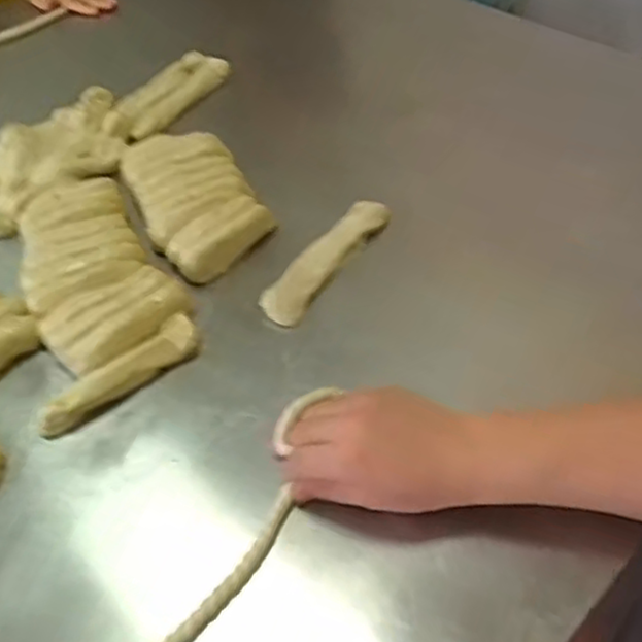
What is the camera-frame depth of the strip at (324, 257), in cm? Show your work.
Edge pixels: (377, 202), (269, 321)
True size across the line of sight ≈ 16.3 cm
Apparent size = √((377 - 269)² + (321 - 202)²) = 161 px
Focal length ≈ 740 px
Distance from the camera = focal length × true size / apparent size = 740 × 16.3 / 161 = 74.9 cm
